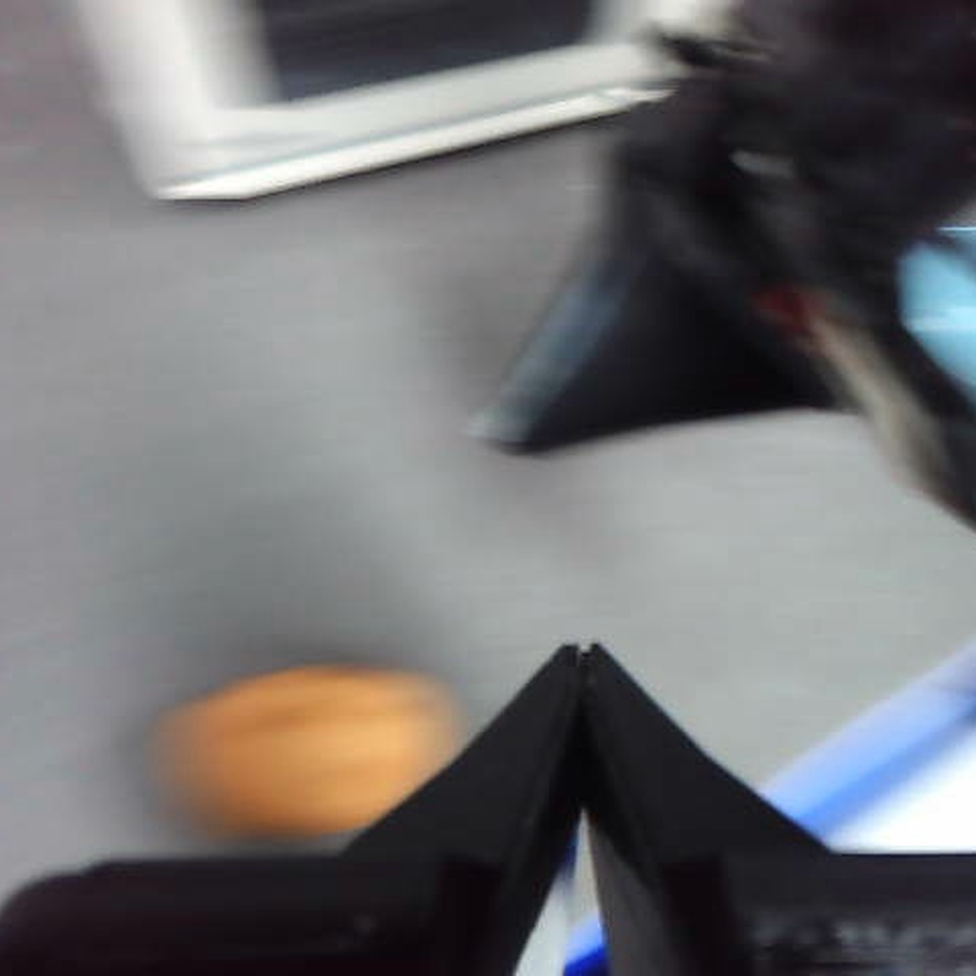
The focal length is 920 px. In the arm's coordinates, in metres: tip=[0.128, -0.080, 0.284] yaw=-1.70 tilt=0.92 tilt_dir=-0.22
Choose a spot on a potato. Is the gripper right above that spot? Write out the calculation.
Potato: pixel (312, 751)
Where the gripper would land: (501, 947)
Error right in the picture ≈ -0.076 m
Error up in the picture ≈ 0.063 m
Picture right, in the arm's axes = (cos(yaw), sin(yaw)) = (cos(-1.70), sin(-1.70)) = (-0.129, -0.992)
Picture up, in the arm's axes = (-sin(yaw), cos(yaw)) = (0.992, -0.129)
Move = error right · picture right + error up · picture up = -0.076 · (-0.129, -0.992) + 0.063 · (0.992, -0.129) = (0.072, 0.067) m
New position = tip + move = (0.128, -0.080) + (0.072, 0.067) = (0.200, -0.013) m
Distance to move = √(0.072² + 0.067²) = 0.098 m
Lined up (within 0.02 m)? 0.098 ≥ 0.02, so no
